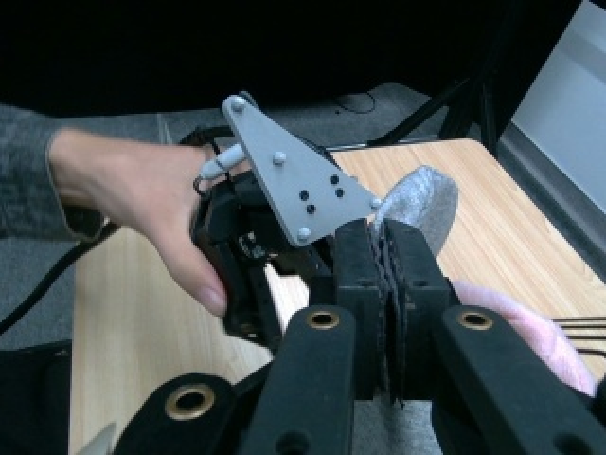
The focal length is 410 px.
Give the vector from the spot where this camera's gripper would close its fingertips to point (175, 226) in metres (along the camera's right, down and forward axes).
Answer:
(-0.087, -0.007, 0.116)

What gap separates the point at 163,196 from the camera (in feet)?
0.762

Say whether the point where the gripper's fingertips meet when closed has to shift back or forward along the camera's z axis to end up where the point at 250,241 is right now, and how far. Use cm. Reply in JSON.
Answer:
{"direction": "forward", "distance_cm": 11.5}

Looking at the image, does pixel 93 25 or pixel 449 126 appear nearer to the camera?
pixel 93 25

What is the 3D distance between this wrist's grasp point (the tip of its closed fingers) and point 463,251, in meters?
0.436

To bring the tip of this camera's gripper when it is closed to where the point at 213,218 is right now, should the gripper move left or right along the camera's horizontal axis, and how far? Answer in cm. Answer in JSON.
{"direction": "left", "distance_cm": 6.4}

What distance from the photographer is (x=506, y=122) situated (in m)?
1.440

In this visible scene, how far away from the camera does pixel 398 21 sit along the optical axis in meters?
1.476

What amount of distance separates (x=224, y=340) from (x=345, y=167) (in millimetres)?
301

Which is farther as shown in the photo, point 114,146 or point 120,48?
point 120,48

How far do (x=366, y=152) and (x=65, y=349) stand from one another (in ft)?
1.487

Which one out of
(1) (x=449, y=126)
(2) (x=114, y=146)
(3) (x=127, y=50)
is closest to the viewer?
(2) (x=114, y=146)

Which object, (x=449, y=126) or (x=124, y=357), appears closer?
(x=124, y=357)

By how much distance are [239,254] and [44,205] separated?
12.5 centimetres

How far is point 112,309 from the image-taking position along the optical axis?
0.418 metres

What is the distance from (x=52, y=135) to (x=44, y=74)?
128.1 cm

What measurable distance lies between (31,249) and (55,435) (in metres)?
0.975

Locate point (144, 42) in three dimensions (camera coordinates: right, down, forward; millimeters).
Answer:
(-478, -563, 1295)

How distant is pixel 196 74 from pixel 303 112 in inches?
17.24

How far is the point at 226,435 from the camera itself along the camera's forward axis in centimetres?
5.2

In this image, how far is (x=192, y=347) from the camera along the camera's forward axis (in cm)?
39.8

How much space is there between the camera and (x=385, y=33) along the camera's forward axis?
149.9 centimetres

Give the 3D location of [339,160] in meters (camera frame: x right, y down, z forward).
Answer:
(0.055, -0.098, 0.600)

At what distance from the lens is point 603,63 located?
4.180 feet

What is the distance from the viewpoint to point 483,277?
479mm

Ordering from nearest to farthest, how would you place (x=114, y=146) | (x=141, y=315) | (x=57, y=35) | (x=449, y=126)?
1. (x=114, y=146)
2. (x=141, y=315)
3. (x=57, y=35)
4. (x=449, y=126)

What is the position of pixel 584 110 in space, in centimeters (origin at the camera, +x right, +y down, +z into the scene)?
(99.8, -41.5, 136.8)
